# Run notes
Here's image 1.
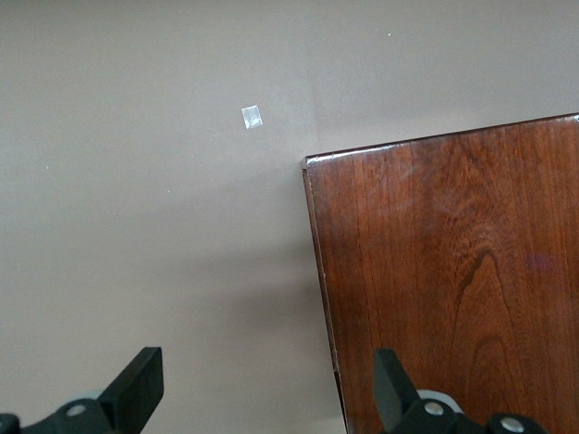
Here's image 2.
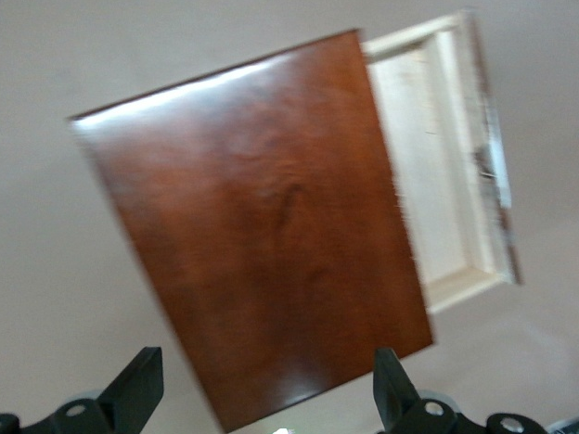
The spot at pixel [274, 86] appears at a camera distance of 0.316 m.
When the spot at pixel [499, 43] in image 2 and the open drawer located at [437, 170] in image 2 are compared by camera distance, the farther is the spot at pixel [499, 43] in image 2.
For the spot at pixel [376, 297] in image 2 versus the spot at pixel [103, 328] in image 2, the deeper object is the spot at pixel [103, 328] in image 2.
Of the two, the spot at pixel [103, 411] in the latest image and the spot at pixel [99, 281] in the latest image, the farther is the spot at pixel [99, 281] in the latest image.
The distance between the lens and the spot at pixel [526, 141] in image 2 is 0.606 m.
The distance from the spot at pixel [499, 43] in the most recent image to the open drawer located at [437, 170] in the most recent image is 0.273 m.
